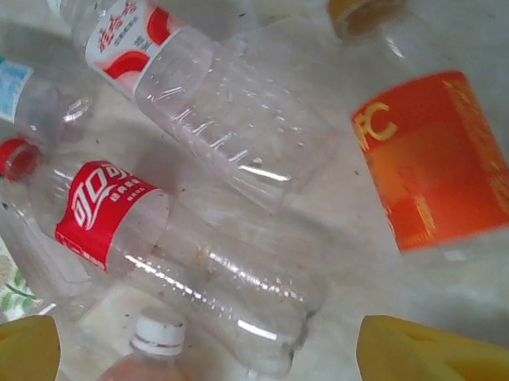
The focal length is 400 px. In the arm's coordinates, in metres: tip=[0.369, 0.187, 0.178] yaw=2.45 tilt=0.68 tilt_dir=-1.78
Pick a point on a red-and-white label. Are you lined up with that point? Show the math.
Red-and-white label: at (130, 40)
Where the gripper would land, going straight down: (302, 276)
Offset right in the picture ≈ -0.086 m
Offset up in the picture ≈ 0.139 m
Picture right, in the arm's axes = (cos(yaw), sin(yaw)) = (cos(2.45), sin(2.45)) = (-0.770, 0.638)
Picture up, in the arm's axes = (-sin(yaw), cos(yaw)) = (-0.638, -0.770)
Move = offset right * picture right + offset up * picture up = -0.086 * (-0.770, 0.638) + 0.139 * (-0.638, -0.770) = (-0.022, -0.162) m
Goal = tip + move = (0.369, 0.187) + (-0.022, -0.162) = (0.347, 0.025) m
Distance to move = sqrt((-0.022)^2 + (-0.162)^2) = 0.163 m
Lined up (within 0.02 m)? 0.163 >= 0.02, so no
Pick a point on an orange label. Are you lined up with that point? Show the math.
Orange label: at (434, 156)
Where the gripper would land, going straight down: (302, 276)
Offset right in the picture ≈ 0.068 m
Offset up in the picture ≈ 0.059 m
Picture right, in the arm's axes = (cos(yaw), sin(yaw)) = (cos(2.45), sin(2.45)) = (-0.770, 0.638)
Picture up, in the arm's axes = (-sin(yaw), cos(yaw)) = (-0.638, -0.770)
Move = offset right * picture right + offset up * picture up = 0.068 * (-0.770, 0.638) + 0.059 * (-0.638, -0.770) = (-0.090, -0.002) m
Goal = tip + move = (0.369, 0.187) + (-0.090, -0.002) = (0.279, 0.185) m
Distance to move = sqrt((-0.090)^2 + (-0.002)^2) = 0.090 m
Lined up (within 0.02 m)? 0.090 >= 0.02, so no
